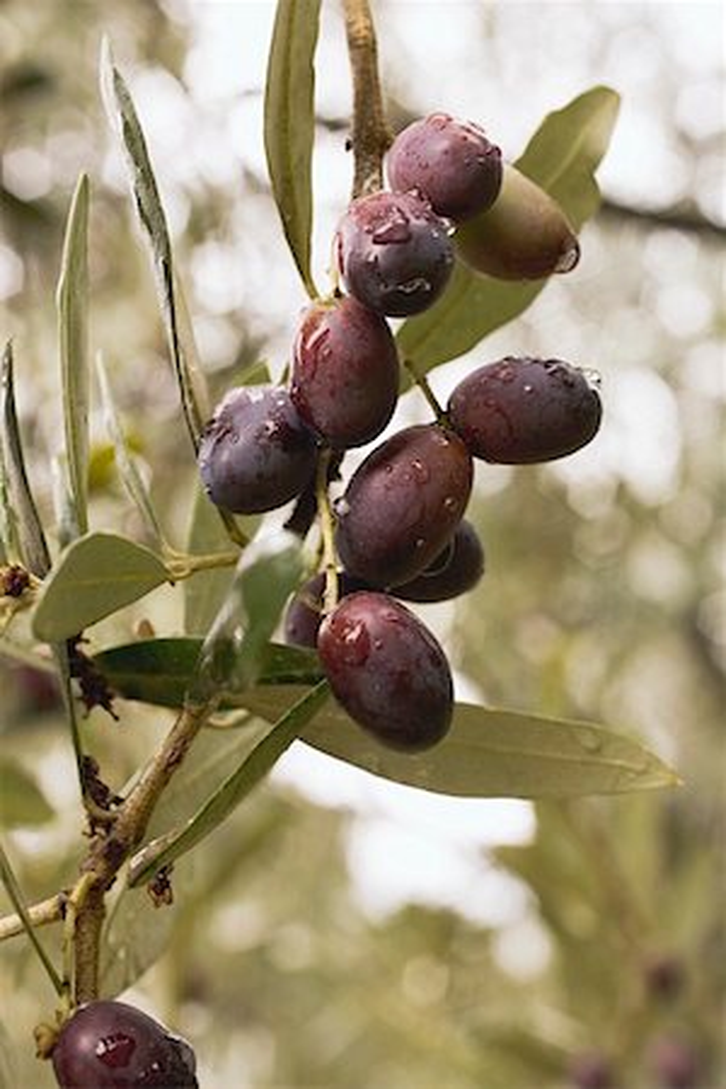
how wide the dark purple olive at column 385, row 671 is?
To grasp the dark purple olive at column 385, row 671, the gripper must open about 1.3 cm.
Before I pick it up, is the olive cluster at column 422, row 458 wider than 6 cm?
No.
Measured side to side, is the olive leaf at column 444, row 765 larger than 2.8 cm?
No.
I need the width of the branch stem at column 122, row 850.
The width across the branch stem at column 122, row 850 works out to 0.5 cm.
